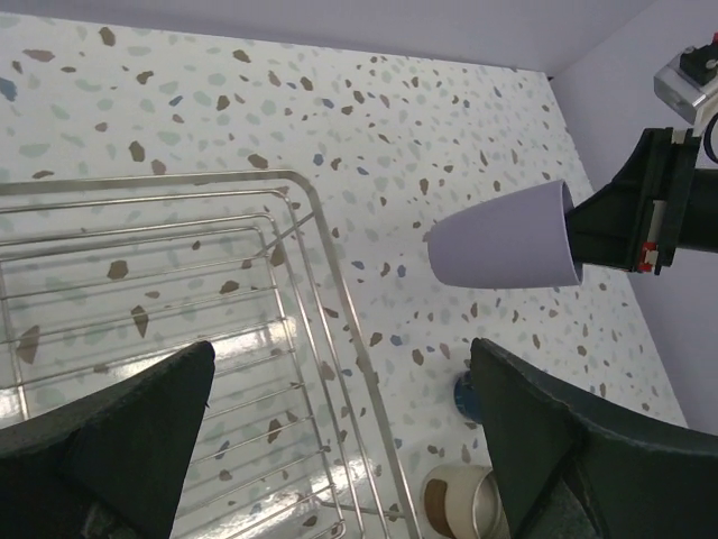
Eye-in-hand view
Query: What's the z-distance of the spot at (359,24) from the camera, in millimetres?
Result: 534 mm
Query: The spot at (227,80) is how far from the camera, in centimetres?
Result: 46 cm
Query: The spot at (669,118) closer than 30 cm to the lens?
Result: No
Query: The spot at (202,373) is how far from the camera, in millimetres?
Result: 136 mm
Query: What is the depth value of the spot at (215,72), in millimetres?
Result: 454 mm
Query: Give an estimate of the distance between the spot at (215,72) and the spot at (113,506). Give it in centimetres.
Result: 46 cm
